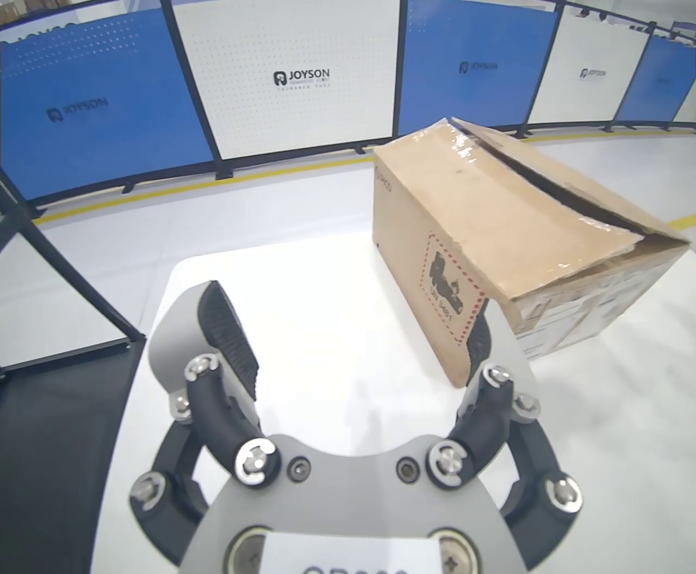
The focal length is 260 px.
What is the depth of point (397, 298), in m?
0.40
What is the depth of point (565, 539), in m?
0.20
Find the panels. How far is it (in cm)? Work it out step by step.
Location: (283, 107)
Edges: (190, 88), (398, 88)
Size in the image = 398 - 190 = 208 px
Actual size ≈ 150.1 cm
Distance = focal length * actual size / size in the image = 260 * 150.1 / 208 = 187.6 cm
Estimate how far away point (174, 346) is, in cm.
8.4
